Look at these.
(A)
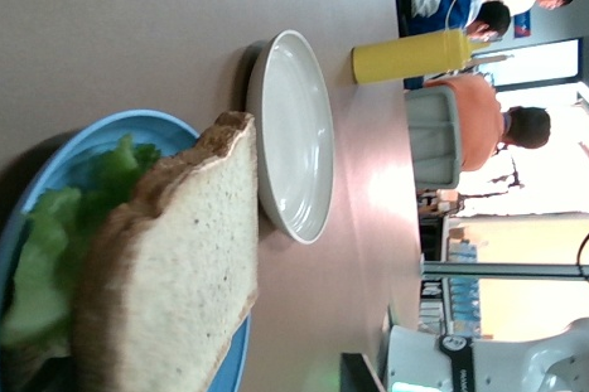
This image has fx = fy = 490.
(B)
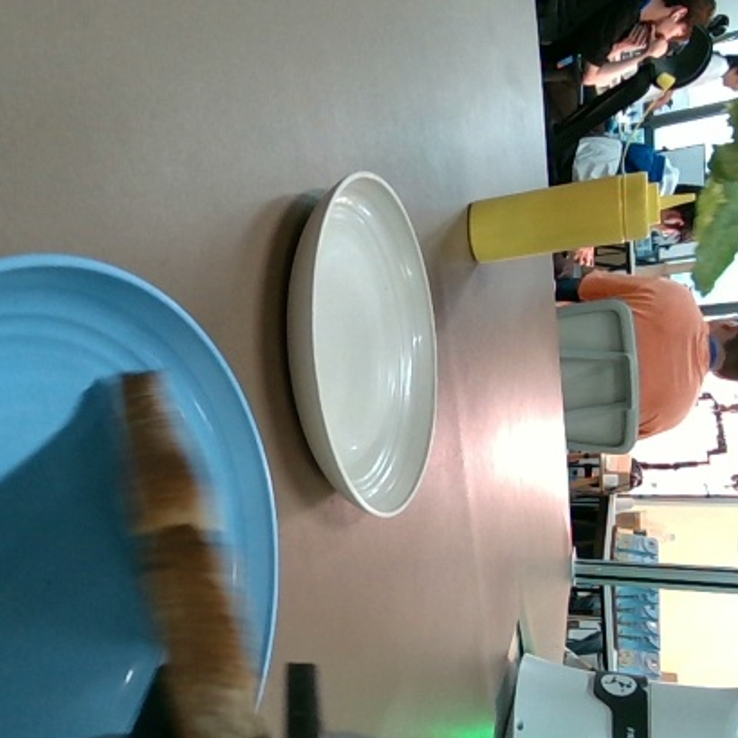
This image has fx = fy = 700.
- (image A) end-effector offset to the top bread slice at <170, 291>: Left 15 millimeters, up 23 millimeters and forward 13 millimeters.
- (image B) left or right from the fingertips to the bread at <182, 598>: Left.
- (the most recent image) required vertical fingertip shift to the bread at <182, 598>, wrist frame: Up 31 millimeters.
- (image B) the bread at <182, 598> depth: 144 millimeters.
